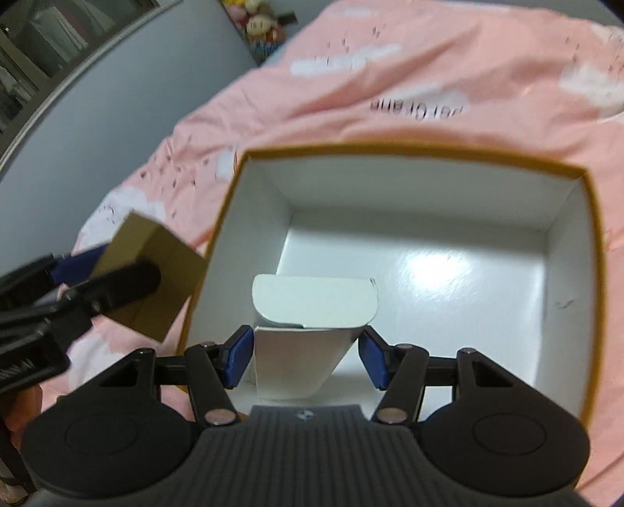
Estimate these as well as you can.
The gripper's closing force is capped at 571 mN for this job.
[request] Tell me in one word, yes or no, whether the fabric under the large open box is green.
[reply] No
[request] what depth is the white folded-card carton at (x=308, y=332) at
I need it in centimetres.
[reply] 11.0
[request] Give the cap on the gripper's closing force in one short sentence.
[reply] The closing force is capped at 571 mN.
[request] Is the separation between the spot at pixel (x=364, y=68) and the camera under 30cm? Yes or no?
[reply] No
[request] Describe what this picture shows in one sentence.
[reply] A black gripper with blue fingertips is at a small white carton over a large open box with a white interior, which rests on pink patterned bedding, while another gripper on the left is beside a small brown box.
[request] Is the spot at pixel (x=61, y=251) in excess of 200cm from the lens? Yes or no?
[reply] No
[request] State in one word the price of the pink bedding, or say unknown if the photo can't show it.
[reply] Unknown
